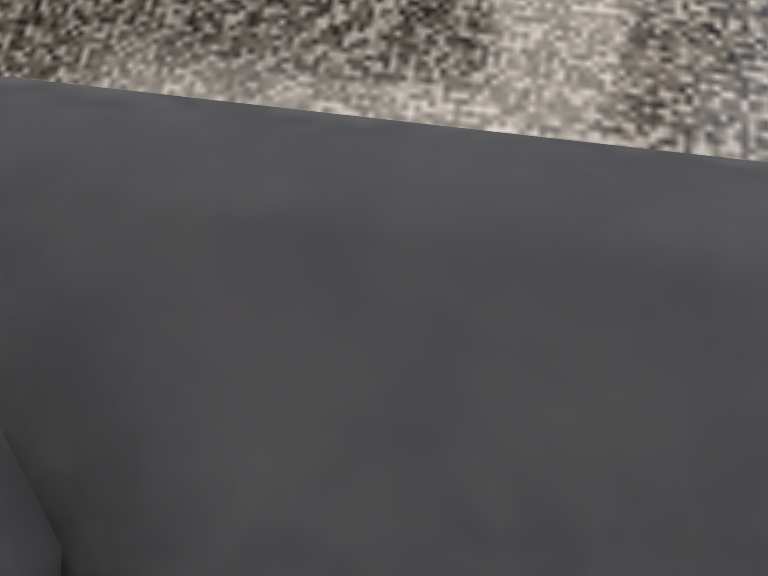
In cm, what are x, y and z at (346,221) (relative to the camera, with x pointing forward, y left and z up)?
(15.3, 1.0, 1.7)

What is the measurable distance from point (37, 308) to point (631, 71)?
0.61m

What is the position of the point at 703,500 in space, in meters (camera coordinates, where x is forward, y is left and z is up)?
(0.130, -0.069, -0.046)

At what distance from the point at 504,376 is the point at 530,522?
32 millimetres

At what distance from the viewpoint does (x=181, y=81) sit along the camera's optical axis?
635mm

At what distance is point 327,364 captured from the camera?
0.466ft

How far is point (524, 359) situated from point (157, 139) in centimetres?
11.6

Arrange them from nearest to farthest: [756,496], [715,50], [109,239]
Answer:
[756,496], [109,239], [715,50]

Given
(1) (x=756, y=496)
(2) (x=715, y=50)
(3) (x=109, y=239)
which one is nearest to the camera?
(1) (x=756, y=496)

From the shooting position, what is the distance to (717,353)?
13.8cm

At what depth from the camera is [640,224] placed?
0.15m

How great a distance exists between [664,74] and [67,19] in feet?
2.10

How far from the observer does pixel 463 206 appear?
0.508ft

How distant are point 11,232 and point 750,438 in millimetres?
185

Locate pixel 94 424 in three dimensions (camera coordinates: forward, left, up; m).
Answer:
(0.141, 0.068, -0.032)

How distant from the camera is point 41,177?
16.1 centimetres

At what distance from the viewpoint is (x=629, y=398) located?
0.14 m

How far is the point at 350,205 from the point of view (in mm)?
155

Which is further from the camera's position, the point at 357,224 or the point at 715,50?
the point at 715,50

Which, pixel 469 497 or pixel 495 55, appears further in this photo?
pixel 495 55

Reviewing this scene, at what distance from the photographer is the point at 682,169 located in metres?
0.17

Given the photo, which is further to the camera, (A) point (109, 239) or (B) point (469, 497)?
(A) point (109, 239)

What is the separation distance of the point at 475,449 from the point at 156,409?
7.5 cm
